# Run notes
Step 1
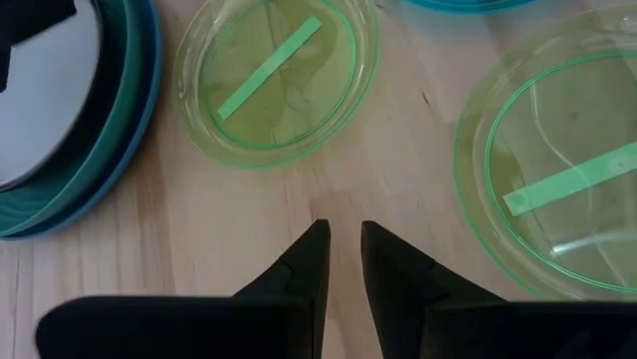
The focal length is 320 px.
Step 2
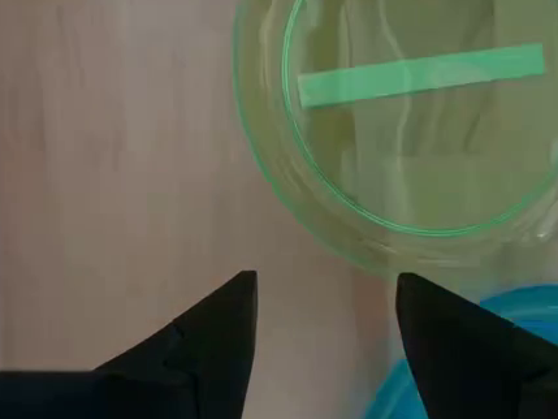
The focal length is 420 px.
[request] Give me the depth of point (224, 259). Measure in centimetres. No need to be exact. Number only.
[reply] 15
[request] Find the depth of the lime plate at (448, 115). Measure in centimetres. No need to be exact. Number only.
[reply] 16
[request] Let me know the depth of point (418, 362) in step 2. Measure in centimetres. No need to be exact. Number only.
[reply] 9
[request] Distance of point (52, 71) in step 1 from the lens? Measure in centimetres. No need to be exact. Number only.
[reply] 29
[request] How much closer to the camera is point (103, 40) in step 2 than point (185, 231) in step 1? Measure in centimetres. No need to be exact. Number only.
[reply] 8
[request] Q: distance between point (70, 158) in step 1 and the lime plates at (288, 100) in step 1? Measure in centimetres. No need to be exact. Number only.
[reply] 17
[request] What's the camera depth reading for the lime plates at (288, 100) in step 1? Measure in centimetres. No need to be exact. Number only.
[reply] 22
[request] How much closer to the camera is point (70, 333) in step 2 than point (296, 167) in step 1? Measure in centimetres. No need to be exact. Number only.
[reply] 7
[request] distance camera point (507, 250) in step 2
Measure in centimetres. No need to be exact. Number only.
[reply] 16
